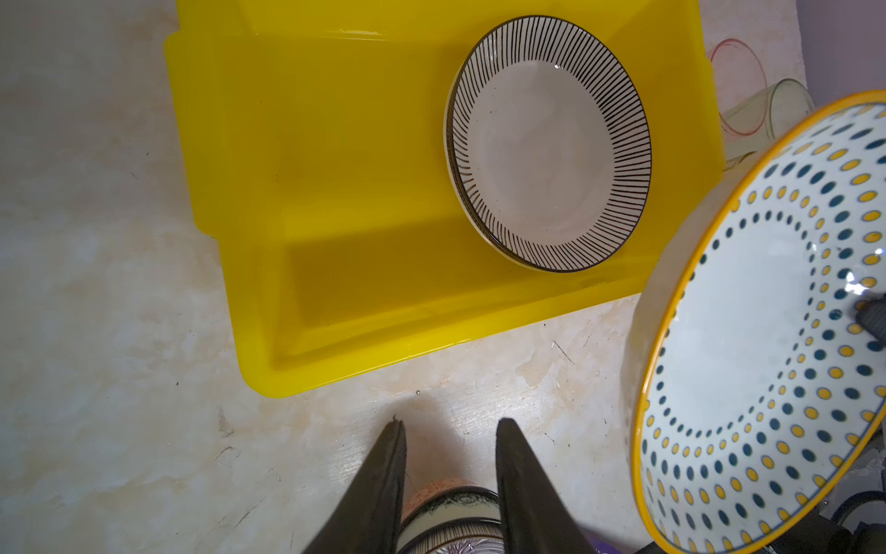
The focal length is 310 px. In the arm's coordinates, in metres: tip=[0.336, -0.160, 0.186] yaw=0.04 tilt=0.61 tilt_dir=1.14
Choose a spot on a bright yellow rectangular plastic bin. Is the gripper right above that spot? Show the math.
Bright yellow rectangular plastic bin: at (364, 275)
Going straight down, the gripper lands at: (380, 346)
Gap right in the image ~ -0.015 m
Gap up in the image ~ 0.056 m
Image right, in the arm's axes = (cos(yaw), sin(yaw)) = (cos(0.04), sin(0.04)) = (0.999, 0.040)
Image up, in the arm's axes = (-sin(yaw), cos(yaw)) = (-0.040, 0.999)
Move = gap right * image right + gap up * image up = -0.015 * (0.999, 0.040) + 0.056 * (-0.040, 0.999) = (-0.017, 0.055) m
Target = tip + move = (0.336, -0.160) + (-0.017, 0.055) = (0.319, -0.105) m
Distance to move = sqrt((-0.017)**2 + 0.055**2) = 0.058 m
Lined up (within 0.02 m)? 0.058 >= 0.02, so no
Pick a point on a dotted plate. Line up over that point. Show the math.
Dotted plate: at (767, 387)
Going straight down, the gripper lands at: (380, 346)
Gap right in the image ~ 0.210 m
Gap up in the image ~ -0.010 m
Image right, in the arm's axes = (cos(yaw), sin(yaw)) = (cos(0.04), sin(0.04)) = (0.999, 0.040)
Image up, in the arm's axes = (-sin(yaw), cos(yaw)) = (-0.040, 0.999)
Move = gap right * image right + gap up * image up = 0.210 * (0.999, 0.040) + (-0.010) * (-0.040, 0.999) = (0.210, -0.002) m
Target = tip + move = (0.336, -0.160) + (0.210, -0.002) = (0.546, -0.162) m
Distance to move = sqrt(0.210**2 + (-0.002)**2) = 0.210 m
Already lined up (within 0.02 m)? 0.210 >= 0.02, so no
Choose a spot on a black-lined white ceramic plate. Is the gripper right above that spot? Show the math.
Black-lined white ceramic plate: at (549, 148)
Going straight down, the gripper lands at: (380, 346)
Gap right in the image ~ 0.151 m
Gap up in the image ~ 0.168 m
Image right, in the arm's axes = (cos(yaw), sin(yaw)) = (cos(0.04), sin(0.04)) = (0.999, 0.040)
Image up, in the arm's axes = (-sin(yaw), cos(yaw)) = (-0.040, 0.999)
Move = gap right * image right + gap up * image up = 0.151 * (0.999, 0.040) + 0.168 * (-0.040, 0.999) = (0.144, 0.174) m
Target = tip + move = (0.336, -0.160) + (0.144, 0.174) = (0.480, 0.014) m
Distance to move = sqrt(0.144**2 + 0.174**2) = 0.226 m
Lined up (within 0.02 m)? 0.226 >= 0.02, so no
